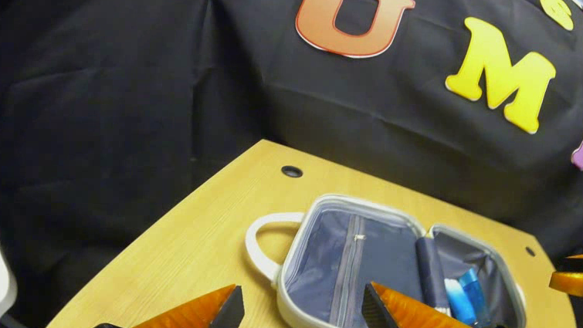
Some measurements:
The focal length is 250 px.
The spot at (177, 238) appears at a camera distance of 290 mm.
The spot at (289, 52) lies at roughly 582 mm from the camera.
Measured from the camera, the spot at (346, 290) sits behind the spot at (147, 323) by 157 mm.
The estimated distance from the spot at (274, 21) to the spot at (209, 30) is 180 mm.
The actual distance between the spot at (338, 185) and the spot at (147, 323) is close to 507 mm.
